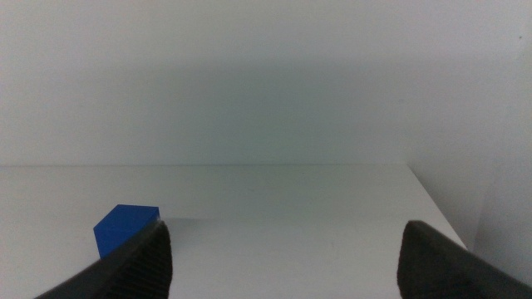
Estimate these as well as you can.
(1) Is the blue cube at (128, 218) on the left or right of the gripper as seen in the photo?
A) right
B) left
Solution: B
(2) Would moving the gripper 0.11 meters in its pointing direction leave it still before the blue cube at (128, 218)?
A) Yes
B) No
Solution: A
